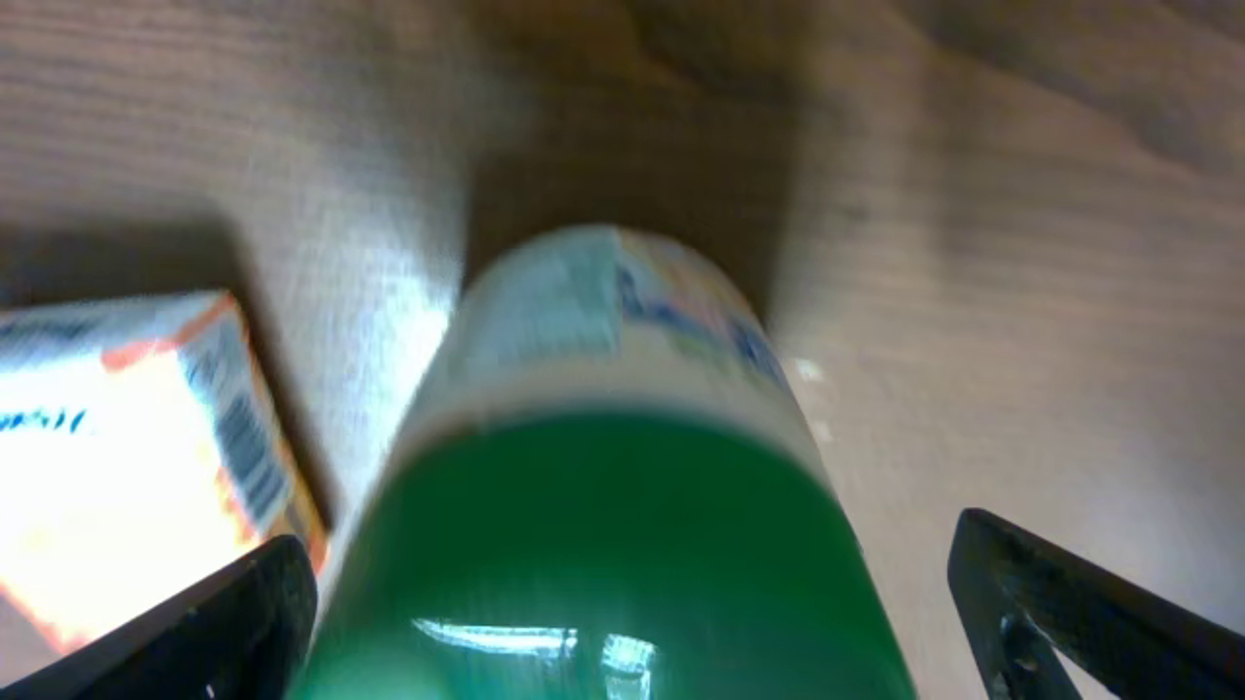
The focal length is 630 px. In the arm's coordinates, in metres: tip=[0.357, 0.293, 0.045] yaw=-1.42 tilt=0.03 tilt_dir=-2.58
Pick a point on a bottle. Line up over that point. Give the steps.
Bottle: at (604, 555)
Spot straight below the gripper: (614, 398)
Offset right in the image ≈ -0.001 m
Offset up in the image ≈ 0.031 m, after correcting for the viewing angle (in raw pixels, the point is below the landing spot)
Image right, in the arm's axes = (cos(yaw), sin(yaw)) = (cos(-1.42), sin(-1.42)) = (0.150, -0.989)
Image up, in the arm's axes = (-sin(yaw), cos(yaw)) = (0.989, 0.150)
Move = offset right × image right + offset up × image up = -0.001 × (0.150, -0.989) + 0.031 × (0.989, 0.150) = (0.031, 0.006) m
Target = tip + move = (0.357, 0.293) + (0.031, 0.006) = (0.388, 0.299) m
Length of the move = √(0.031² + 0.006²) = 0.032 m
Lined up already (within 0.02 m)? 0.032 ≥ 0.02, so no
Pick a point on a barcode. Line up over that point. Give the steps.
Barcode: at (261, 479)
Spot straight below the gripper: (614, 398)
Offset right in the image ≈ -0.074 m
Offset up in the image ≈ -0.010 m
Image right, in the arm's axes = (cos(yaw), sin(yaw)) = (cos(-1.42), sin(-1.42)) = (0.150, -0.989)
Image up, in the arm's axes = (-sin(yaw), cos(yaw)) = (0.989, 0.150)
Move = offset right × image right + offset up × image up = -0.074 × (0.150, -0.989) + (-0.010) × (0.989, 0.150) = (-0.021, 0.072) m
Target = tip + move = (0.357, 0.293) + (-0.021, 0.072) = (0.336, 0.365) m
Length of the move = √((-0.021)² + 0.072²) = 0.075 m
Lined up already (within 0.02 m)? 0.075 ≥ 0.02, so no
